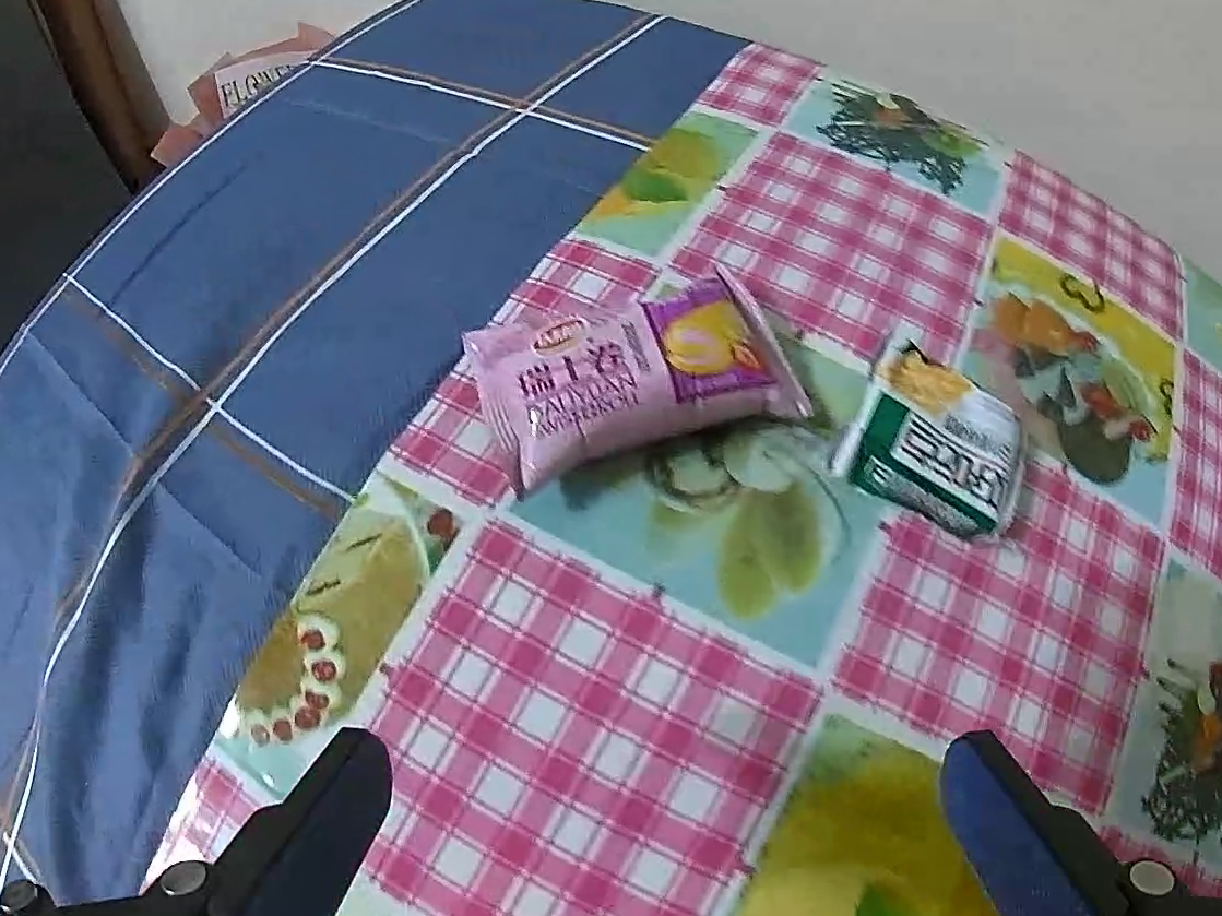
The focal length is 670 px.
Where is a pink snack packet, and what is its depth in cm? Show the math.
Location: (620, 385)
Endpoints: (616, 311), (652, 443)
Size in pixels = √((652 - 616)² + (443 - 311)²) = 137 px
True size ≈ 4.5 cm
Distance = focal length · true size / size in pixels = 670 · 4.5 / 137 = 22.0 cm
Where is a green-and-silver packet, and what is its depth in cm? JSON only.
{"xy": [939, 450], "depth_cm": 21.1}
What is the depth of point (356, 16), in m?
0.449
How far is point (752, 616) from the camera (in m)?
0.214
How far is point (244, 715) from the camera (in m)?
0.190
